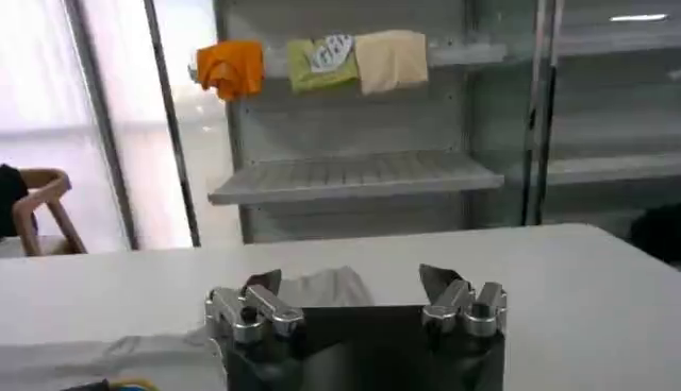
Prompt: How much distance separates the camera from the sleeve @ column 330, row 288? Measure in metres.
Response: The estimated depth of the sleeve @ column 330, row 288 from the camera is 0.400 m.

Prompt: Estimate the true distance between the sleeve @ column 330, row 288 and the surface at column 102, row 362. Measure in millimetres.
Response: The Euclidean distance from the sleeve @ column 330, row 288 to the surface at column 102, row 362 measures 225 mm.

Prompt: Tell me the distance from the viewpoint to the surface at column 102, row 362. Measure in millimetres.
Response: The surface at column 102, row 362 has a depth from the camera of 316 mm.

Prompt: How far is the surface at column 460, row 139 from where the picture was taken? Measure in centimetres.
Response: Seen from the camera, the surface at column 460, row 139 lies at a depth of 138.9 cm.

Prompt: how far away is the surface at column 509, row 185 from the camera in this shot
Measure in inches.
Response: Looking through the camera, the surface at column 509, row 185 is about 41.5 in away.

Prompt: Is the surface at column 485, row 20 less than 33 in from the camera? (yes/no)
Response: No

